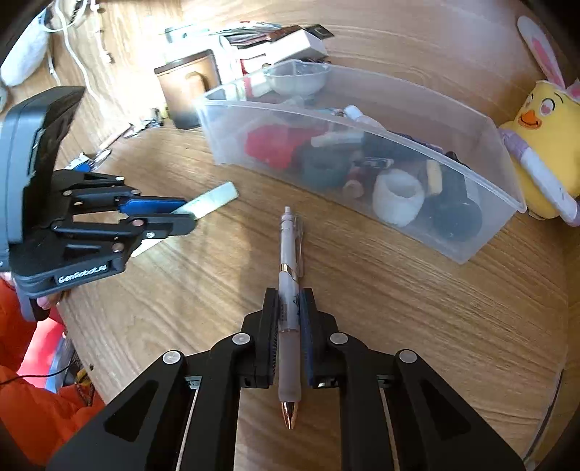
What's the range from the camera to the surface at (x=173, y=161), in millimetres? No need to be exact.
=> 237 mm.
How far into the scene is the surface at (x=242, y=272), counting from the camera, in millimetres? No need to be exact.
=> 145 mm.
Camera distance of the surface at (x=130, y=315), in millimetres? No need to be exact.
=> 130 mm.
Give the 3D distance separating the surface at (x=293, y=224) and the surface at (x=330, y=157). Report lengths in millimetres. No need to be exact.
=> 53 mm.
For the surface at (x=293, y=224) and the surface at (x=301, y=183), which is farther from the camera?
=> The surface at (x=301, y=183).
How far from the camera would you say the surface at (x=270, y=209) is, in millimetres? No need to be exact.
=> 175 mm.
